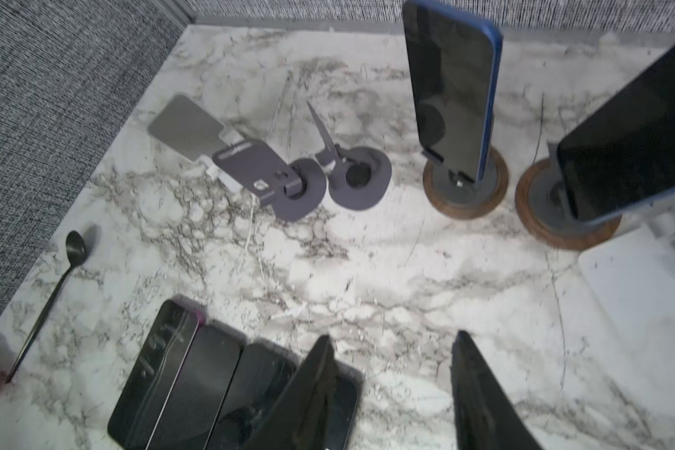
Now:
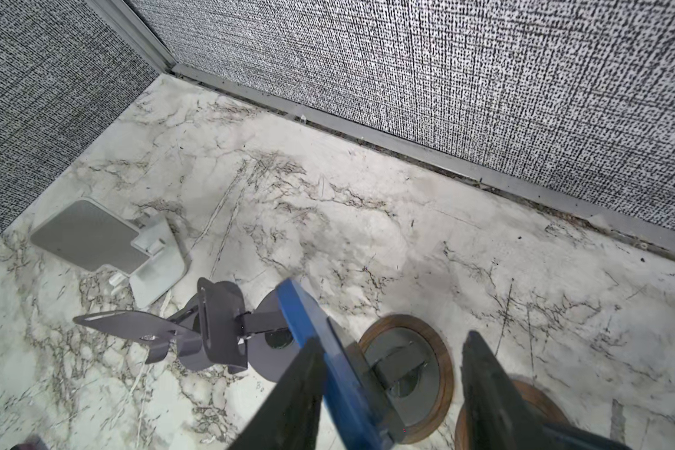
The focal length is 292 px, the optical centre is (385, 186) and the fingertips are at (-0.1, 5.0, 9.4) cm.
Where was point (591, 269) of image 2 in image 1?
[608, 70]
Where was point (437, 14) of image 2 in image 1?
out of view
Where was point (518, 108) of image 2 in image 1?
out of view
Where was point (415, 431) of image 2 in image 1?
[485, 204]
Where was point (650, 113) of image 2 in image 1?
out of view
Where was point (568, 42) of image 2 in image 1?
out of view
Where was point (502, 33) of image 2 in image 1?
out of view
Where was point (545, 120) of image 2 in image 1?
out of view
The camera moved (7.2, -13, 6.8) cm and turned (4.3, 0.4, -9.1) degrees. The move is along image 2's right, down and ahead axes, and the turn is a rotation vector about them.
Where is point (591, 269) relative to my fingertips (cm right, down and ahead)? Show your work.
Match in image 1: (608, 70)
Lens distortion: small, but non-square pixels can throw off triangulation
Estimated depth ≈ 27.5 cm
Right of the camera ≈ 19.5 cm
Down from the camera ≈ 7.4 cm
Offset = (right, down, depth) - fingertips = (19.5, 7.4, 27.5) - (-0.1, 5.0, 9.4) = (19.6, 2.4, 18.1) cm
Between the fingers? no
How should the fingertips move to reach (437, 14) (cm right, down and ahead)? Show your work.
Match in image 1: out of view, so can't triangulate
Estimated depth ≈ 25.6 cm
Right of the camera ≈ 4.6 cm
Down from the camera ≈ -14.1 cm
Offset = (right, down, depth) - fingertips = (4.6, -14.1, 25.6) - (-0.1, 5.0, 9.4) = (4.7, -19.1, 16.2) cm
Between the fingers? no
